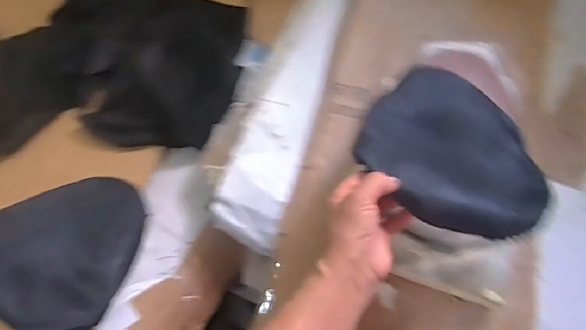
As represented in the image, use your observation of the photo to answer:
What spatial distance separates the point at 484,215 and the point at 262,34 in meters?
0.729

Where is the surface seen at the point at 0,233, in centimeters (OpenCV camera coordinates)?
(-45.1, 10.6, 65.3)

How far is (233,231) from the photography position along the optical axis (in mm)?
708

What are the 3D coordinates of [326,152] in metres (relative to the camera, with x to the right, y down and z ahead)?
(0.054, -0.021, 0.709)

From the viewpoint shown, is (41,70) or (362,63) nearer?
(362,63)

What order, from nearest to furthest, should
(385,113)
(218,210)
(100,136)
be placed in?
(385,113)
(218,210)
(100,136)

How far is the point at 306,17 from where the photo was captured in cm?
85.1

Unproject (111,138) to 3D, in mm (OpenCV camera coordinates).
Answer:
(-336, -49, 788)

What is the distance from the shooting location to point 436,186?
18.15 inches

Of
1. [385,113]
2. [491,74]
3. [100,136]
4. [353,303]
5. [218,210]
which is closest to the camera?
[353,303]

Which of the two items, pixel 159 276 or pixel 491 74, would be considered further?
pixel 159 276

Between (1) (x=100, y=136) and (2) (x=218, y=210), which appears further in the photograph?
(1) (x=100, y=136)

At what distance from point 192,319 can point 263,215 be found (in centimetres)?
24.0

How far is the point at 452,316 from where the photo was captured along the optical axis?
648 millimetres

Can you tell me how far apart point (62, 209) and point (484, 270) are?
0.665 m

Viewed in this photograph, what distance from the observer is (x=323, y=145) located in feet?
2.365

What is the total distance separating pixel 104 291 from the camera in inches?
27.58

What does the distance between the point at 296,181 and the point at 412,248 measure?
0.216m

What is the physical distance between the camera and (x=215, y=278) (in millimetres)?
781

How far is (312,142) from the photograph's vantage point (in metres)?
0.738

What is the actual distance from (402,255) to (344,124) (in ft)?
0.751

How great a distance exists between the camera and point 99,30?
834 millimetres

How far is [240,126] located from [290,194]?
15.8 cm
